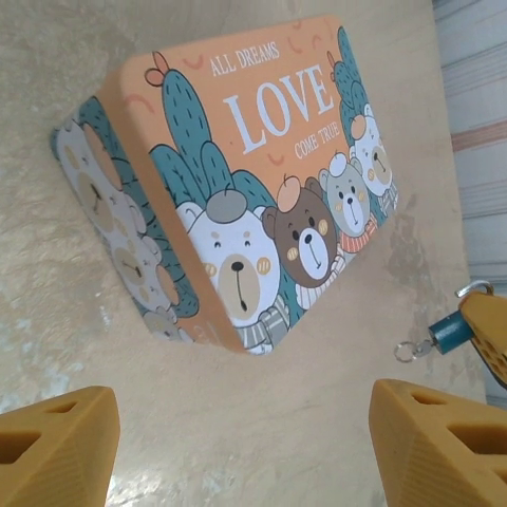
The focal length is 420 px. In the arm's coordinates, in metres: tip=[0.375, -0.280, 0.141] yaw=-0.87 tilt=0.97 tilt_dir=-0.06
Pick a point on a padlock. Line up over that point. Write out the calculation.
Padlock: at (452, 331)
Where the gripper would land: (42, 369)
Error right in the image ≈ 0.226 m
Error up in the image ≈ 0.016 m
Image right, in the arm's axes = (cos(yaw), sin(yaw)) = (cos(-0.87), sin(-0.87)) = (0.645, -0.764)
Image up, in the arm's axes = (-sin(yaw), cos(yaw)) = (0.764, 0.645)
Move = error right × image right + error up × image up = 0.226 × (0.645, -0.764) + 0.016 × (0.764, 0.645) = (0.158, -0.162) m
Target = tip + move = (0.375, -0.280) + (0.158, -0.162) = (0.533, -0.442) m
Distance to move = √(0.158² + (-0.162)²) = 0.226 m
Already lined up (within 0.02 m)? 0.226 ≥ 0.02, so no
